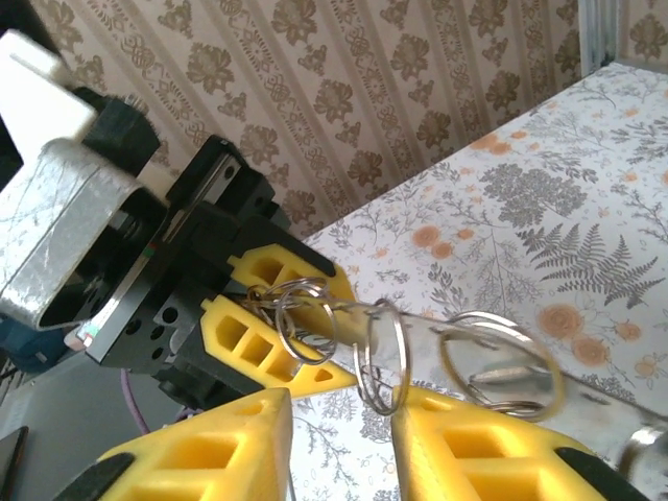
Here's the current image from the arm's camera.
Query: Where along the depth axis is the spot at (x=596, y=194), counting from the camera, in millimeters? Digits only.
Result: 502
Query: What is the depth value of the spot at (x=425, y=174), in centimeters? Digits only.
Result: 68.0
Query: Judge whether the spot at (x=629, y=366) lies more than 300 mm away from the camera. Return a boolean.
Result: true
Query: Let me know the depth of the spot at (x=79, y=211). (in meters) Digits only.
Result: 0.092
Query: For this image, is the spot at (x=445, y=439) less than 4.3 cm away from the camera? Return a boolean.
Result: false
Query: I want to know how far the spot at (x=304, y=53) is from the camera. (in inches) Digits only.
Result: 23.8
